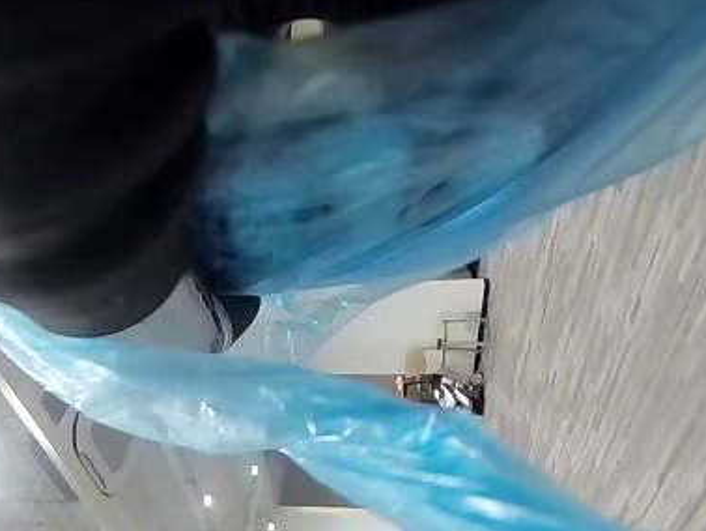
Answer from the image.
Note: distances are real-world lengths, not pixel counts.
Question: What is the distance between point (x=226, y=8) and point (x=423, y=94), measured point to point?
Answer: Point (x=423, y=94) lies at a distance from point (x=226, y=8) of about 9.7 cm.

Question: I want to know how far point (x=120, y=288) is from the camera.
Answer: The camera sees point (x=120, y=288) at a depth of 9.8 cm.

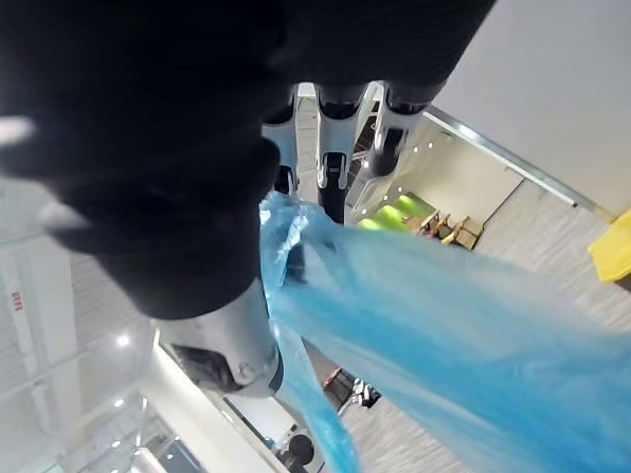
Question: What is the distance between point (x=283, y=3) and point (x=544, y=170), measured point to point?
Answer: Point (x=544, y=170) lies at a distance from point (x=283, y=3) of about 151.3 cm.

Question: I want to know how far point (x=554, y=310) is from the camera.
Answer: The camera sees point (x=554, y=310) at a depth of 10.3 cm.

